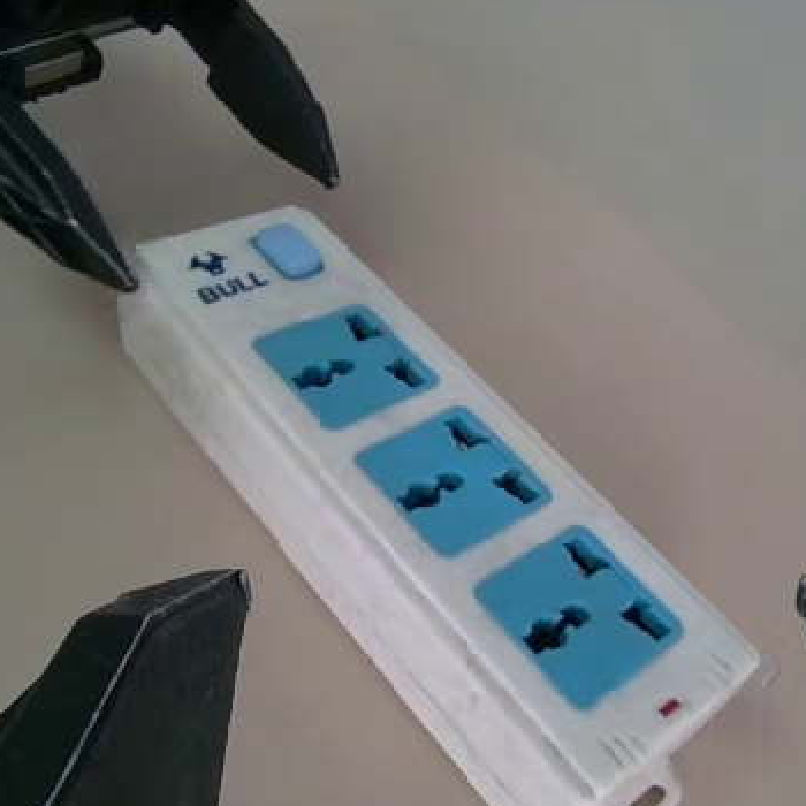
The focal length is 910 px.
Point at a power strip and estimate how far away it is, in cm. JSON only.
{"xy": [551, 650], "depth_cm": 19.2}
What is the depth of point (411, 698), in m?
0.21
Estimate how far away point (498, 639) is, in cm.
18.8
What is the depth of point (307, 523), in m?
0.21
